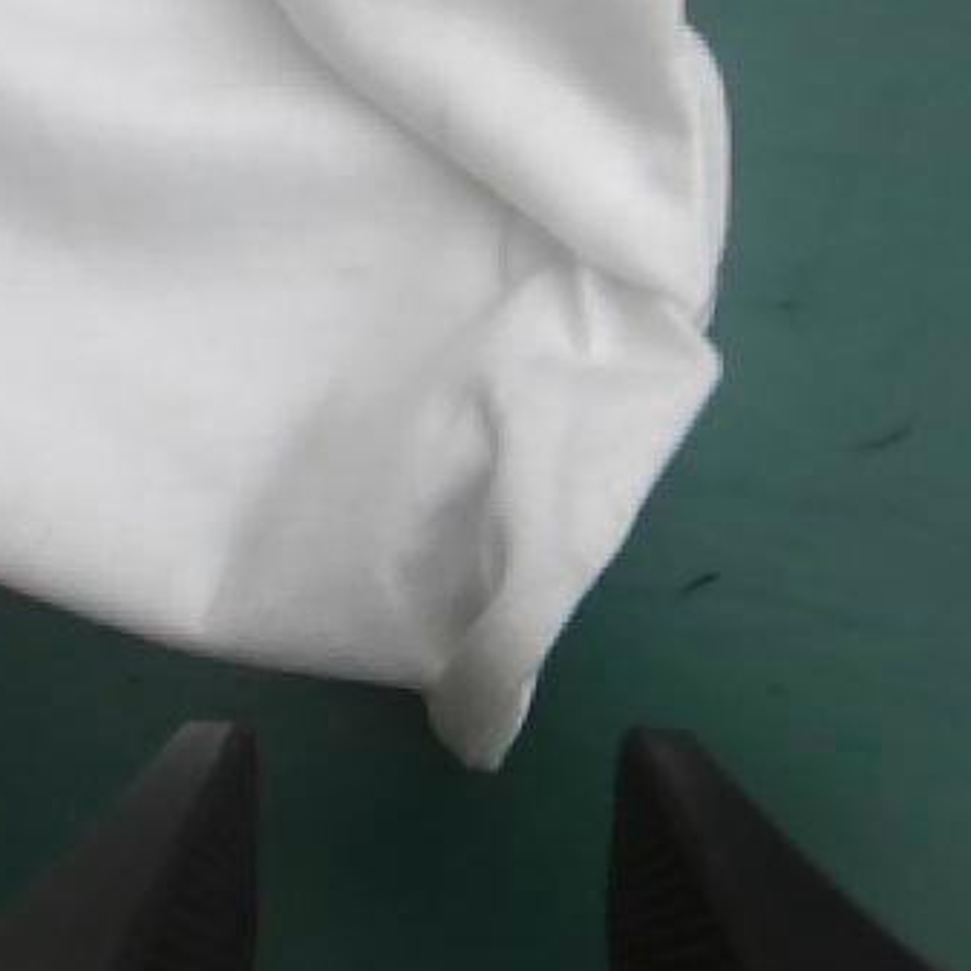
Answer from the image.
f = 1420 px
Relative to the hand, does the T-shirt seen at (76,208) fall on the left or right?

Left, no doubt.

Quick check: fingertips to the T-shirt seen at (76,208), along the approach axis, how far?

Close to 9.7 centimeters.

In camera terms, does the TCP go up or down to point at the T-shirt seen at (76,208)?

Move the hand up.

